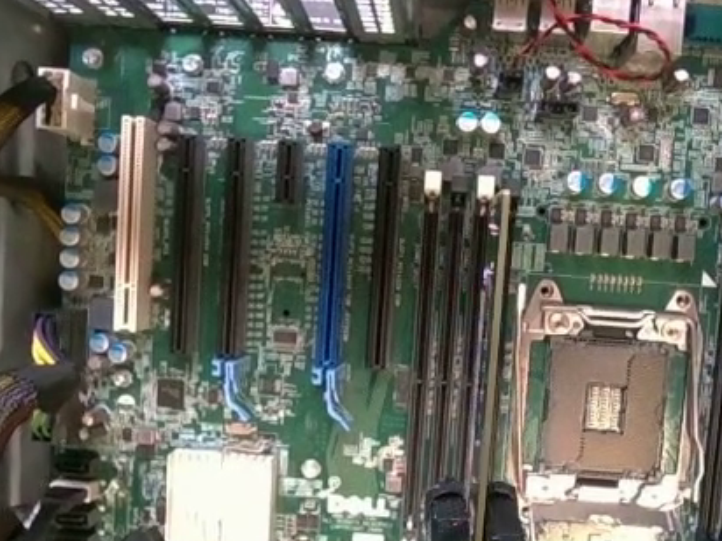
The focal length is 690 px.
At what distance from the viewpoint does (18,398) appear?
226 mm

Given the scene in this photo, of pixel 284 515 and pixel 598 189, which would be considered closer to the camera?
pixel 598 189

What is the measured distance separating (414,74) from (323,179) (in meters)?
0.057

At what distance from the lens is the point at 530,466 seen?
27.9 centimetres

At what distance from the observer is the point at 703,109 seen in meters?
0.273

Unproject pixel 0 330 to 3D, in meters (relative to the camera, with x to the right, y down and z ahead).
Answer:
(-0.138, 0.023, 0.275)

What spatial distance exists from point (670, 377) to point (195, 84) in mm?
231

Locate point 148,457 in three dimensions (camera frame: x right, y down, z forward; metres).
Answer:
(-0.091, 0.081, 0.299)

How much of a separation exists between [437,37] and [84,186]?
15.9 centimetres

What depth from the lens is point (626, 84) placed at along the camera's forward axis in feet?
0.911

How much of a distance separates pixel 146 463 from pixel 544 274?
188 millimetres

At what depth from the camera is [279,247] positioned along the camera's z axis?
0.293 meters

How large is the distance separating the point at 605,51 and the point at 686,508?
0.191m

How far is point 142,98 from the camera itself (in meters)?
0.297

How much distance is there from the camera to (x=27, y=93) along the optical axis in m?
0.239

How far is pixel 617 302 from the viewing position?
0.911 feet

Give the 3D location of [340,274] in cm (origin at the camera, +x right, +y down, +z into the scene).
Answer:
(-0.8, 0.2, 28.7)

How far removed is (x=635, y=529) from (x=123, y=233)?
0.797ft

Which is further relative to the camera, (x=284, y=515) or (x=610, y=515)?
(x=284, y=515)

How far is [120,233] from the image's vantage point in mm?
283
